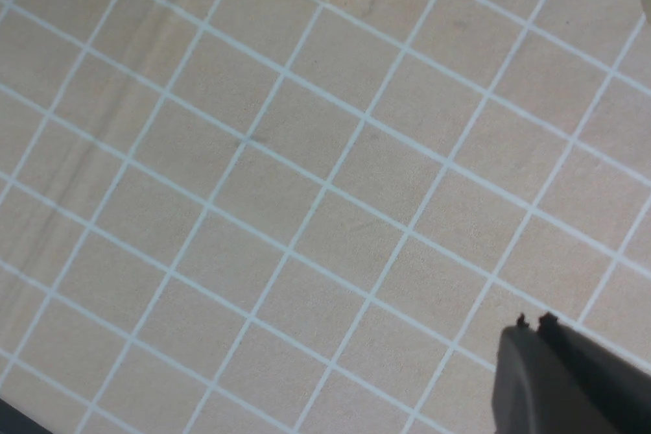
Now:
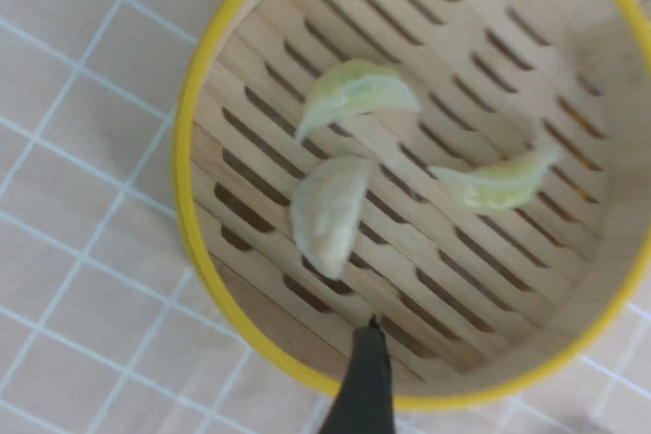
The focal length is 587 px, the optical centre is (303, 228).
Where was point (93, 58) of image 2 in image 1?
out of view
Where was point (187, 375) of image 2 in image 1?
out of view
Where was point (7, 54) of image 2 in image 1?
out of view
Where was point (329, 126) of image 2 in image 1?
out of view
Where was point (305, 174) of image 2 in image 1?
out of view
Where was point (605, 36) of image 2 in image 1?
out of view
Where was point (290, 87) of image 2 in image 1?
out of view
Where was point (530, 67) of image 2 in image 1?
out of view
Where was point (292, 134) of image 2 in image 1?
out of view
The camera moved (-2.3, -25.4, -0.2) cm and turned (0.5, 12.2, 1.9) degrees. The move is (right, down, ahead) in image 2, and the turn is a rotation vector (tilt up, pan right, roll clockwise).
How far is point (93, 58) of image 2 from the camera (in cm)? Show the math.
Match in image 1: out of view, so can't triangulate
Estimated depth ≈ 30.7 cm
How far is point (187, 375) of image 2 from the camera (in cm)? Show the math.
Match in image 1: out of view, so can't triangulate
Estimated depth ≈ 31.1 cm
